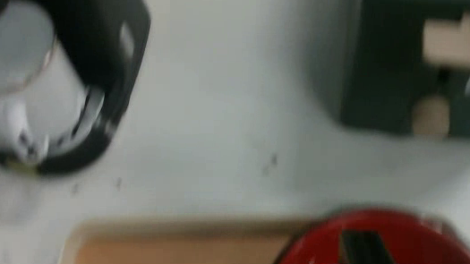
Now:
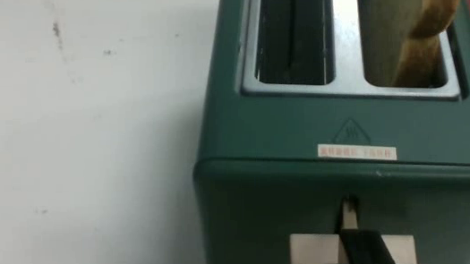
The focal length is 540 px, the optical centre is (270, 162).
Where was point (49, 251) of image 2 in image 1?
[217, 80]
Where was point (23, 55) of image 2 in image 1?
out of view
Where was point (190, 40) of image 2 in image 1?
out of view
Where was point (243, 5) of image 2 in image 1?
out of view
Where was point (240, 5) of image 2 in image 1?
out of view
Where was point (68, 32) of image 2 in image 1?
out of view
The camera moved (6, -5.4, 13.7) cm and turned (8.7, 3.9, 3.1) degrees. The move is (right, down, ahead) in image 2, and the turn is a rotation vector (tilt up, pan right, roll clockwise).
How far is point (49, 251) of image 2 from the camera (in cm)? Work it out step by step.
In image 1: (217, 80)
Lens distortion: small
With the camera's turn undone = (217, 80) rotated by (-8.7, -3.9, -3.1) degrees = (178, 166)
Shift in x = 178 - 49 = 129 px
Pixels from centre = 178 - 270 = -92 px
Depth = (focal length × move right - pixels from centre × move ahead) / shift = (540 × 6 - (-92) × 13.7) / 129 = (3240 - (-1260.4)) / 129 = 4500.4 / 129 = 34.9 cm
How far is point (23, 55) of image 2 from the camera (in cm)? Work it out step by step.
In image 1: out of view, so can't triangulate
Depth by eye ≈ 46.8 cm
